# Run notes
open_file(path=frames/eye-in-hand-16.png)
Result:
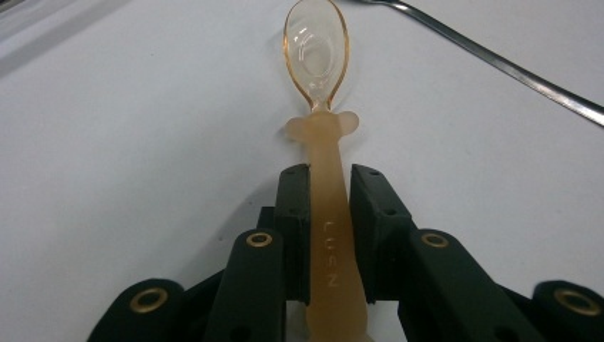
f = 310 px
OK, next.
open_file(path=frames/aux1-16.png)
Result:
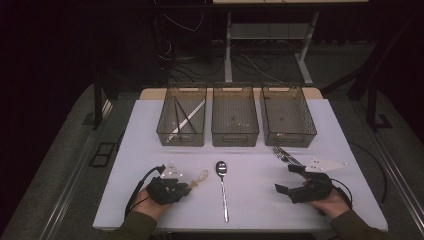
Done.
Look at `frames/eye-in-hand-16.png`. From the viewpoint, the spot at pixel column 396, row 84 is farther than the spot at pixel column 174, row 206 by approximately 2.6 cm.
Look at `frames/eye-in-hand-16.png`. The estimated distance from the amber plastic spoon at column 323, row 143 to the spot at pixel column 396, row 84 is 5.9 cm.
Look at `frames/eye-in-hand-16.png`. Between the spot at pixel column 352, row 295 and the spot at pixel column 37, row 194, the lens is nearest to the spot at pixel column 352, row 295.
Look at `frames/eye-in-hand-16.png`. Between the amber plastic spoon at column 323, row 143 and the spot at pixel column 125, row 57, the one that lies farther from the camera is the spot at pixel column 125, row 57.
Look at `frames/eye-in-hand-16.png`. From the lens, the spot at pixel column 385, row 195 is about 8.1 cm away.
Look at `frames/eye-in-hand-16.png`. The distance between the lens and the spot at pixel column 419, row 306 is 6.2 cm.
